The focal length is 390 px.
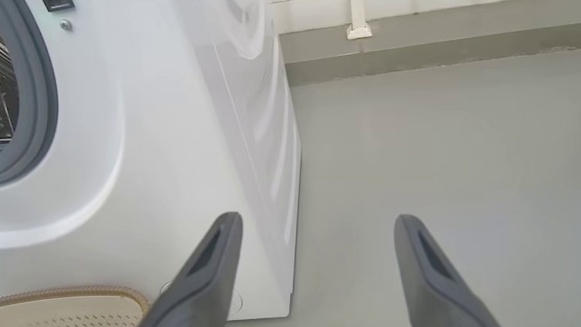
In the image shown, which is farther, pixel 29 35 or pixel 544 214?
pixel 544 214

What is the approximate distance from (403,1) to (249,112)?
870mm

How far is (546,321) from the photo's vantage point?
0.453 meters

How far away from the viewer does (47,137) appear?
0.379 metres

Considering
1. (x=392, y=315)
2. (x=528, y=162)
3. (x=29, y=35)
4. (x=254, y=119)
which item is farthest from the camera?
(x=528, y=162)

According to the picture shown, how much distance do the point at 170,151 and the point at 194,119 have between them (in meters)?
0.043

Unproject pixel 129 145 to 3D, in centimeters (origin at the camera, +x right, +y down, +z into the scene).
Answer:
(-14.3, -1.6, 35.3)

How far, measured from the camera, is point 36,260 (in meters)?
0.470

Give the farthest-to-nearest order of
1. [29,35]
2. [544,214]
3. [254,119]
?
[544,214], [254,119], [29,35]

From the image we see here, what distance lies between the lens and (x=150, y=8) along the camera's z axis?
276 millimetres

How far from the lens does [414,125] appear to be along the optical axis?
833mm

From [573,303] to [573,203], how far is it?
0.184 meters

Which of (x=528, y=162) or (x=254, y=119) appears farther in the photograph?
(x=528, y=162)

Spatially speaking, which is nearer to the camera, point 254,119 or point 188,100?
point 188,100

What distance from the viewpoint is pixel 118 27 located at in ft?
0.937

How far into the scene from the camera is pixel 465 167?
69.6 centimetres

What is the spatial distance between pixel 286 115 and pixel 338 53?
41.7cm

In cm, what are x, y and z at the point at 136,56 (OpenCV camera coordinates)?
(-11.8, -8.2, 29.9)

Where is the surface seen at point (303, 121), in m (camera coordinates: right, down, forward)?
(0.035, -0.104, 0.950)

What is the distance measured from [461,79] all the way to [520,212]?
0.466 m

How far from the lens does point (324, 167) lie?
2.571 ft

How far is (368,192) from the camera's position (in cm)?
69.9

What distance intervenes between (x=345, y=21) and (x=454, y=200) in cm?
67.6
